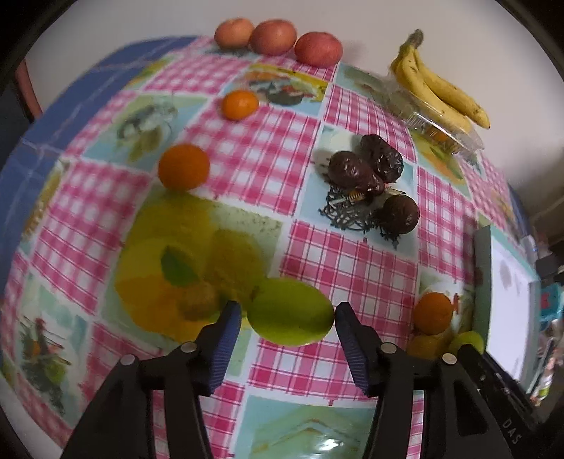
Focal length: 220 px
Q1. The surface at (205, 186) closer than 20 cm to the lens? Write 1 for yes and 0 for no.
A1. 1

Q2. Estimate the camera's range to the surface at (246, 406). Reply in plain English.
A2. That's 11.3 cm.

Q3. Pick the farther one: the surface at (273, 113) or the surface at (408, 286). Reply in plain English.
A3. The farther one is the surface at (273, 113).

